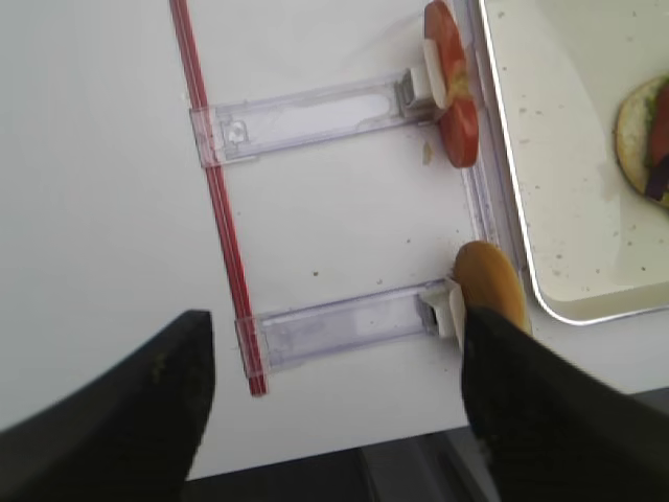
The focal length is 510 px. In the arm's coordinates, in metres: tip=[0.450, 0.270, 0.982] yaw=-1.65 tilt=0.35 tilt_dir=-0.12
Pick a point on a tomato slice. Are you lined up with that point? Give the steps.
Tomato slice: pixel (458, 124)
Where the gripper would land: (329, 260)
Error right in the image ≈ 0.070 m
Error up in the image ≈ 0.079 m
Image right, in the arm's axes = (cos(yaw), sin(yaw)) = (cos(-1.65), sin(-1.65)) = (-0.079, -0.997)
Image up, in the arm's axes = (-sin(yaw), cos(yaw)) = (0.997, -0.079)
Move = error right × image right + error up × image up = 0.070 × (-0.079, -0.997) + 0.079 × (0.997, -0.079) = (0.073, -0.076) m
New position = tip + move = (0.450, 0.270) + (0.073, -0.076) = (0.523, 0.194) m
Distance to move = √(0.073² + (-0.076)²) = 0.105 m
Lined up (within 0.02 m)? 0.105 ≥ 0.02, so no
